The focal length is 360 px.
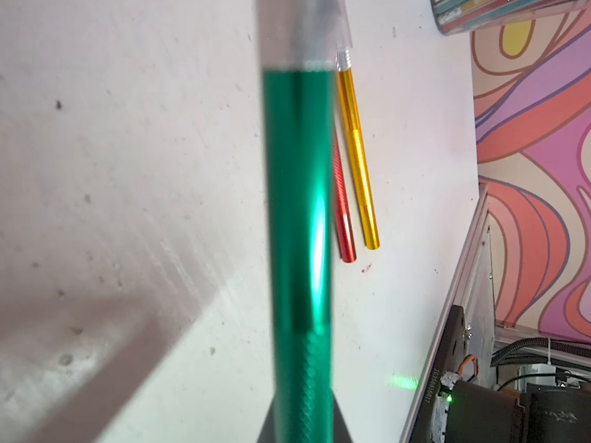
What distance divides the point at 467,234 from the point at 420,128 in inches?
8.42

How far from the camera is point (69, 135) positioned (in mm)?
80

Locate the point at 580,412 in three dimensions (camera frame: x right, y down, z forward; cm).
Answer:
(20.3, 12.7, 26.2)

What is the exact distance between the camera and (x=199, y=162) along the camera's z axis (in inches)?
4.28

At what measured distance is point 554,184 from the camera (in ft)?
1.532

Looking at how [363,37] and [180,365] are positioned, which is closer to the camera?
[180,365]

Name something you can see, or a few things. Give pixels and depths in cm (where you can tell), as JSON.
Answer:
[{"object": "green carving knife", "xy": [300, 250]}, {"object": "red knife", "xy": [343, 204]}, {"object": "gold knife", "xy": [359, 165], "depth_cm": 18.2}]

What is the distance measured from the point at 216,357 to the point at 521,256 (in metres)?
0.570

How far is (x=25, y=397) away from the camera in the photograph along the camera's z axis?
8.0 cm

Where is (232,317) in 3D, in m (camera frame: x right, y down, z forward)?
(-0.022, 0.031, 0.128)

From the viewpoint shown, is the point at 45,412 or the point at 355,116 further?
the point at 355,116

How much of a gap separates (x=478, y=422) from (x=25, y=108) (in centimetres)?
35.1

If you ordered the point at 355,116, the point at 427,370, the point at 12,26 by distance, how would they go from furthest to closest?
the point at 427,370 → the point at 355,116 → the point at 12,26

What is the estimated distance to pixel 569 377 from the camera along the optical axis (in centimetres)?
58.6

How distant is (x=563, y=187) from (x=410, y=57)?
1.155 ft

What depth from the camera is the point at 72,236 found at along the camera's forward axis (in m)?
0.083

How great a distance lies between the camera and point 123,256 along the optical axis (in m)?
0.093

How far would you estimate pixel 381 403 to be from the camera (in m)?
0.245
